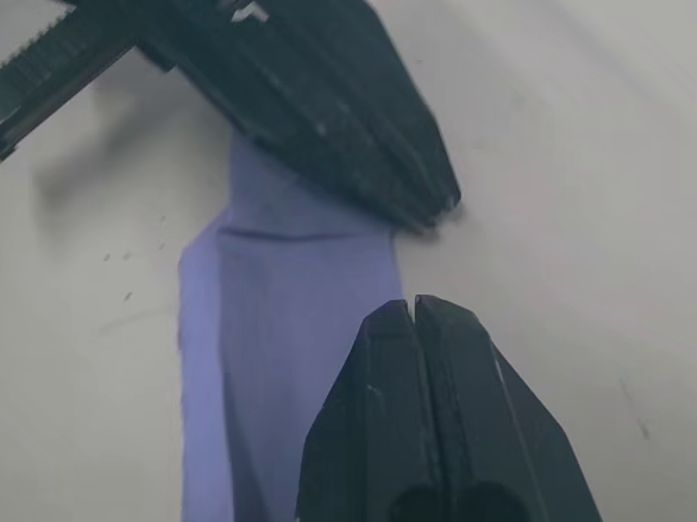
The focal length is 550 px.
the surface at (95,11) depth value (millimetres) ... 108
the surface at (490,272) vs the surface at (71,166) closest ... surface at (490,272)
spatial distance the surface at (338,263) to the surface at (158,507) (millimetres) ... 52
